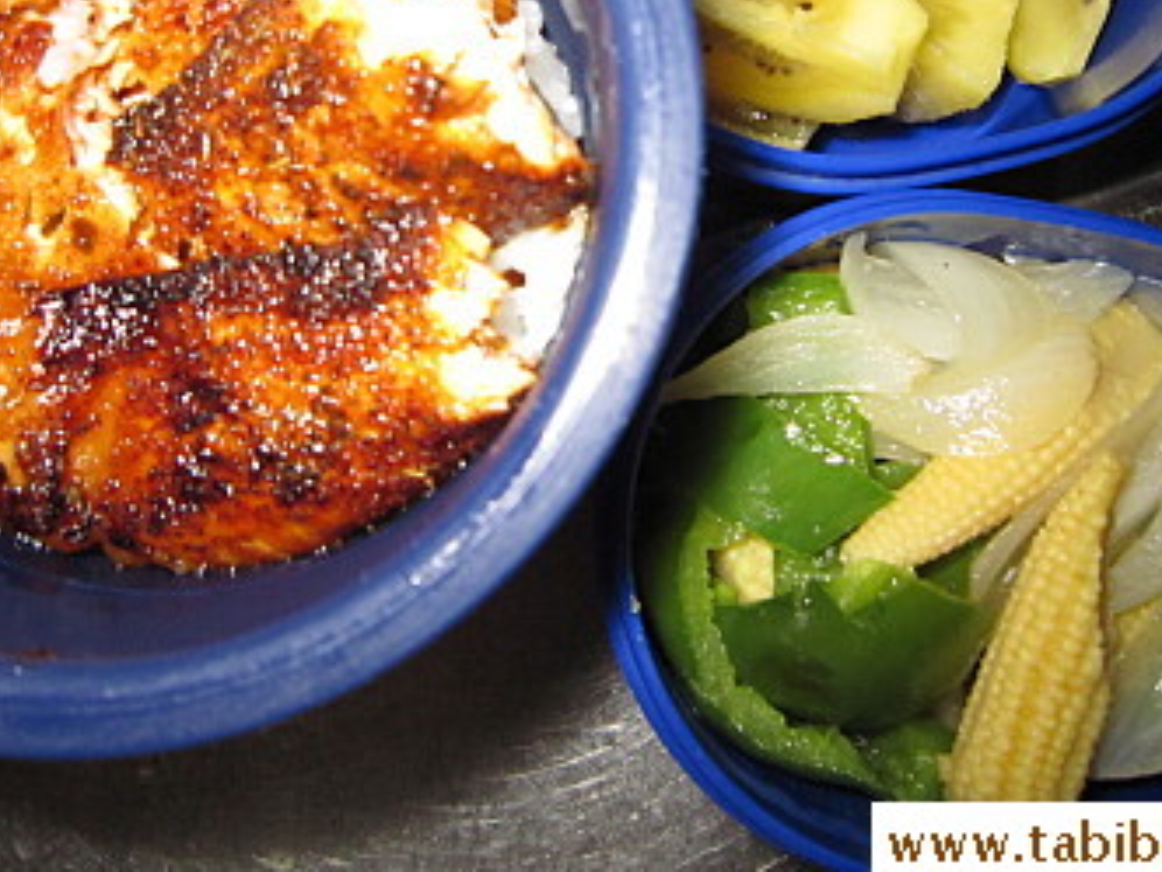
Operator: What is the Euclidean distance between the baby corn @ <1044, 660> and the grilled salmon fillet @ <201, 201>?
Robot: They're about 15.2 cm apart.
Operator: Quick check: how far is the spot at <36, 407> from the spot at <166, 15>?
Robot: I'd say 5.6 cm.
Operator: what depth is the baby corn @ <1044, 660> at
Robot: It's roughly 36.2 cm from the lens.
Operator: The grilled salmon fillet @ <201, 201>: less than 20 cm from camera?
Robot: nope
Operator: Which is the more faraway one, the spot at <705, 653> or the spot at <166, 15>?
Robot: The spot at <705, 653> is more distant.
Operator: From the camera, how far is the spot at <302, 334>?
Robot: About 30.8 cm.
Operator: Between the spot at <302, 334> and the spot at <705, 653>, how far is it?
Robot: Best guess: 10.5 cm.
